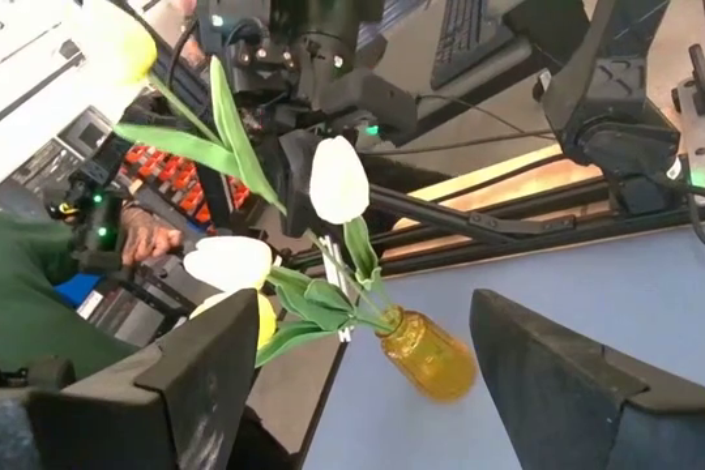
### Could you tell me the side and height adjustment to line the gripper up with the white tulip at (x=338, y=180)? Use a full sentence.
You point straight at the white tulip at (x=338, y=180) after moving 0.005 meters to the left and 0.007 meters up.

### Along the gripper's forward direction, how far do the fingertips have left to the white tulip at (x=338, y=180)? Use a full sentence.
Along the gripper's pointing direction, the white tulip at (x=338, y=180) lies ahead of the fingertips by 0.120 meters.

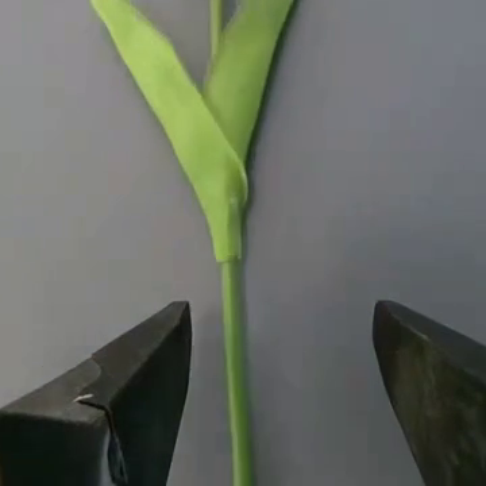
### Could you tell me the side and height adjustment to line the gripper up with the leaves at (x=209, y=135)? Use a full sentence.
You point straight at the leaves at (x=209, y=135) after moving 0.020 meters to the left and 0.042 meters up.

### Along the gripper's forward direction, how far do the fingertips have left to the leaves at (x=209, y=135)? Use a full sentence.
Along the gripper's pointing direction, the leaves at (x=209, y=135) lies ahead of the fingertips by 0.036 meters.

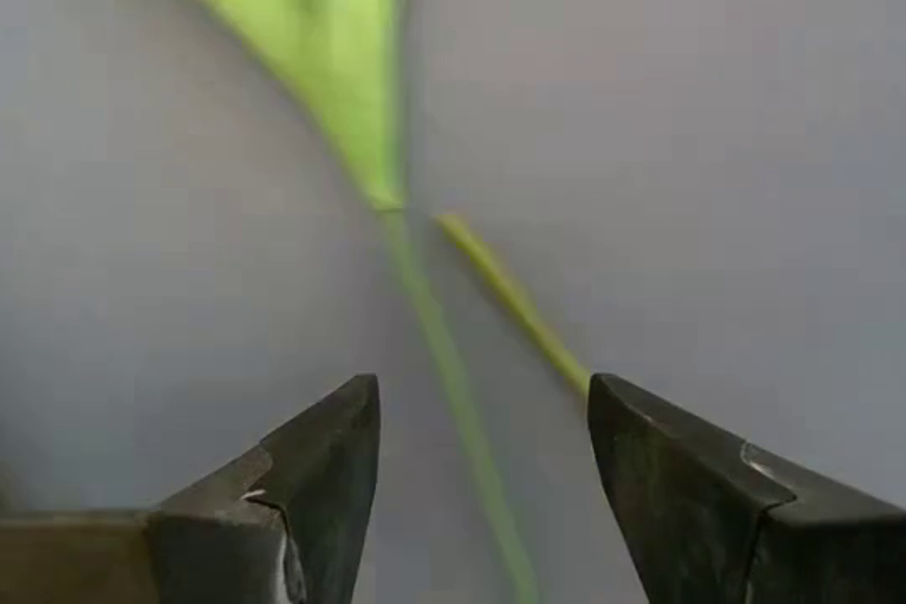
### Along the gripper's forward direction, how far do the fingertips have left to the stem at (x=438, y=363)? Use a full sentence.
Along the gripper's pointing direction, the stem at (x=438, y=363) lies ahead of the fingertips by 0.045 meters.

